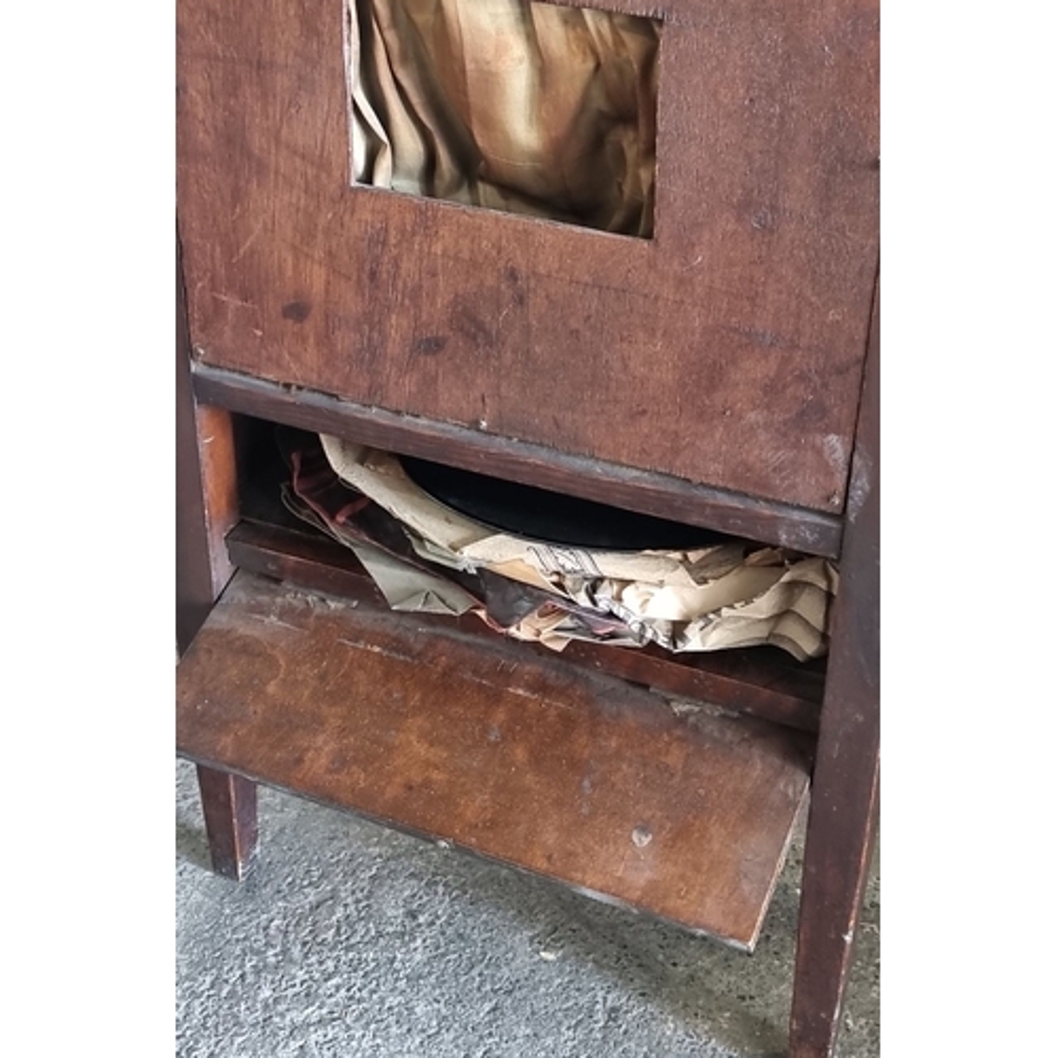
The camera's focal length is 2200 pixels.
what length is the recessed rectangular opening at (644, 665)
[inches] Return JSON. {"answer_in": 13.6}
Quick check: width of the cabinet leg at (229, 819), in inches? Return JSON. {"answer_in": 1.3}
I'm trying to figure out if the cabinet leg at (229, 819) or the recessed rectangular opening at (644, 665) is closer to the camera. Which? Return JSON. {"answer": "recessed rectangular opening"}
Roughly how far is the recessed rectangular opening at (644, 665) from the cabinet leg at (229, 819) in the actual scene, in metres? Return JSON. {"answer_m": 0.330}
